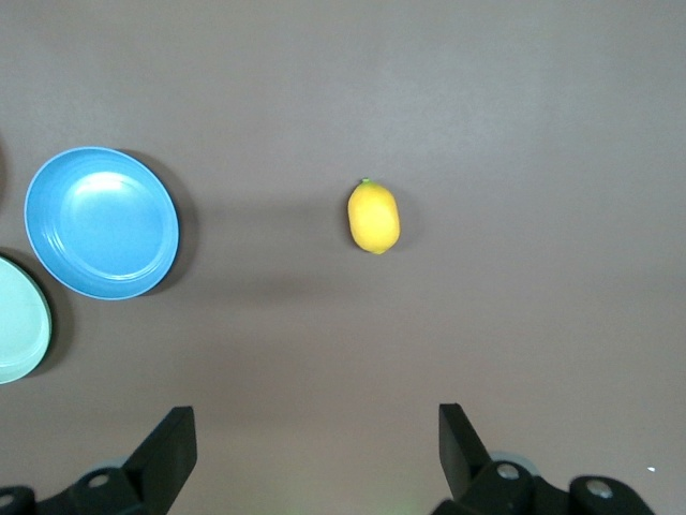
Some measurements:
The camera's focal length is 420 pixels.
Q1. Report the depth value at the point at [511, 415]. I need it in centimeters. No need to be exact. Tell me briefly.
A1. The range from the camera to the point at [511, 415] is 60 cm.

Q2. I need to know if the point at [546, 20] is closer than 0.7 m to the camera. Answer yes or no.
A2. yes

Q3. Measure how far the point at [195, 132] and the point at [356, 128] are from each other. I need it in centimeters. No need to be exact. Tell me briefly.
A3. The point at [356, 128] lies at a distance from the point at [195, 132] of about 20 cm.

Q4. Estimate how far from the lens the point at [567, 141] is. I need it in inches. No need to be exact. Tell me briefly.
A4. From where the picture was taken, the point at [567, 141] is about 20 in away.

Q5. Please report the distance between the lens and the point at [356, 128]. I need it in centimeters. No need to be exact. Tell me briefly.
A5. The camera sees the point at [356, 128] at a depth of 51 cm.

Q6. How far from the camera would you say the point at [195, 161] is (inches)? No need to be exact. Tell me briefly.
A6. Measured from the camera, the point at [195, 161] is 21 in away.

